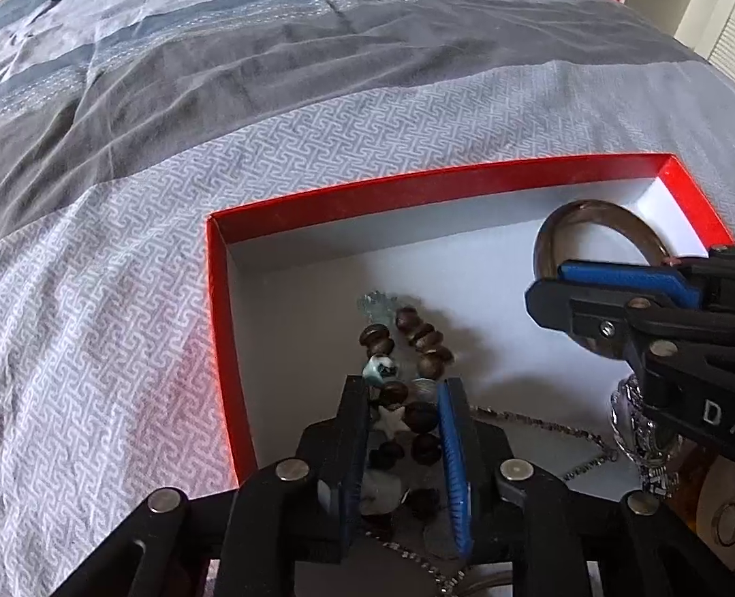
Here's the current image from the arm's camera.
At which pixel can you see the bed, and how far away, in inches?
(x=135, y=104), 8 inches
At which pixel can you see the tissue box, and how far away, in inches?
I can't tell, because I don't see any tissue box.
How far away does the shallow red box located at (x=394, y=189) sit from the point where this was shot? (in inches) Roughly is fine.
5 inches
